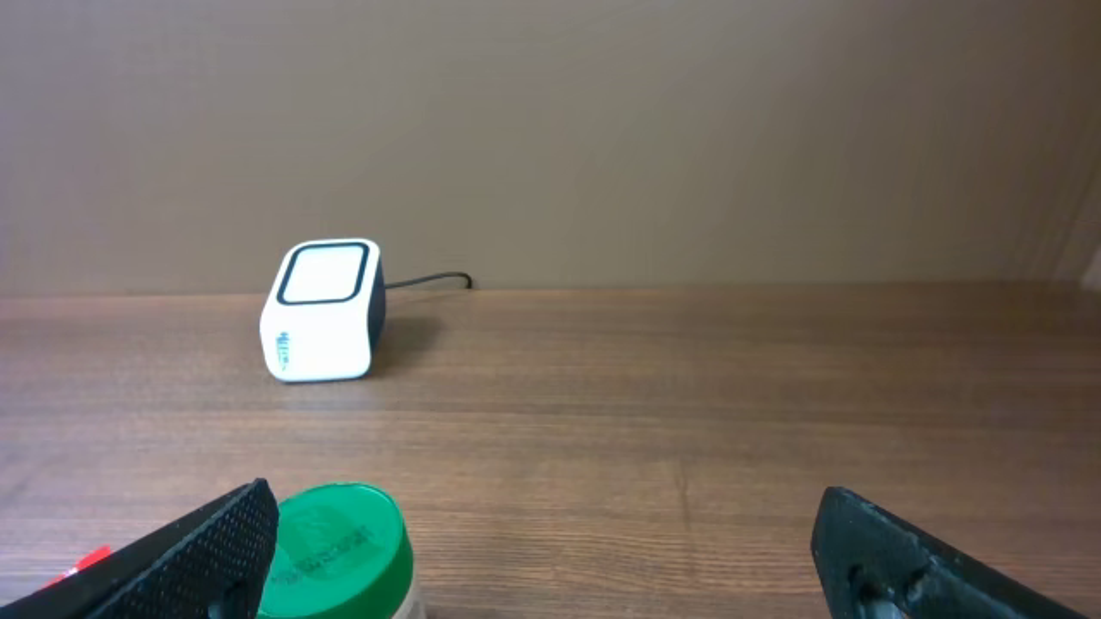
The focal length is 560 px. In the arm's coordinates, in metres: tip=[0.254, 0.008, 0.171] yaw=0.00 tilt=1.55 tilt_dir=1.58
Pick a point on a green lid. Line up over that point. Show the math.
Green lid: at (341, 564)
Going straight down, the gripper lands: below the image
Error right in the image: about -0.079 m
Error up in the image: about 0.071 m
Image right, in the arm's axes = (cos(yaw), sin(yaw)) = (cos(0.00), sin(0.00)) = (1.000, 0.000)
Image up, in the arm's axes = (-sin(yaw), cos(yaw)) = (0.000, 1.000)
Move = error right * image right + error up * image up = -0.079 * (1.000, 0.000) + 0.071 * (0.000, 1.000) = (-0.079, 0.071) m
Target = tip + move = (0.254, 0.008) + (-0.079, 0.071) = (0.175, 0.079) m
Distance to move = sqrt((-0.079)^2 + 0.071^2) = 0.106 m
Lined up to begin with (within 0.02 m)? 0.106 >= 0.02, so no
